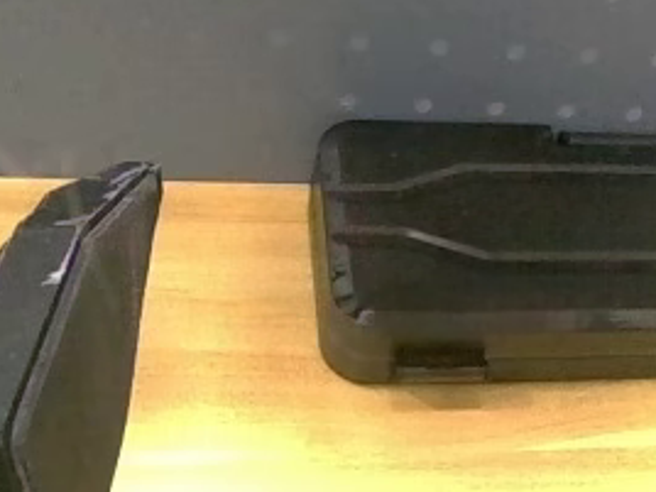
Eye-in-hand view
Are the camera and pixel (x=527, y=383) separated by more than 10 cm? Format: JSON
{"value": true}
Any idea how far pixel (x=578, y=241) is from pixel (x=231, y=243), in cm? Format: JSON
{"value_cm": 11.2}
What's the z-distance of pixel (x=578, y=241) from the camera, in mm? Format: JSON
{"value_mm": 296}
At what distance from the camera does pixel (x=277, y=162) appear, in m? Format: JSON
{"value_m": 0.330}
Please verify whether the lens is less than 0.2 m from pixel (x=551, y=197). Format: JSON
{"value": false}
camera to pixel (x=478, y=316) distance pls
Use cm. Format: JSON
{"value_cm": 27.7}
